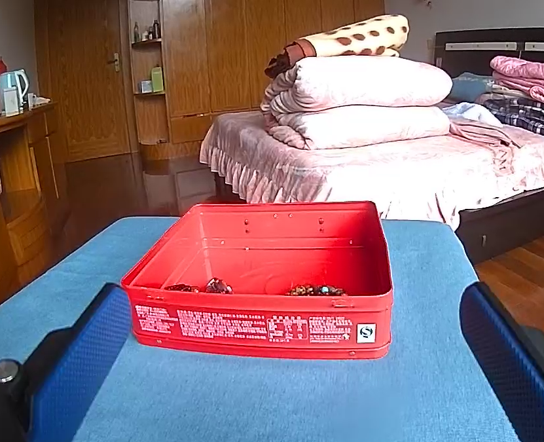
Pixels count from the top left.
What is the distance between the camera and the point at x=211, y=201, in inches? 100.1 inches
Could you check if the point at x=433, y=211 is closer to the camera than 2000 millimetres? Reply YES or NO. YES
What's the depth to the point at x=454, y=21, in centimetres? 282.0 centimetres
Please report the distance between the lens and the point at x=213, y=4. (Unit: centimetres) 319.7 centimetres
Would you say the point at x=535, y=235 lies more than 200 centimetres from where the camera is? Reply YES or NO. NO
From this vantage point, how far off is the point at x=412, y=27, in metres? 3.349 metres
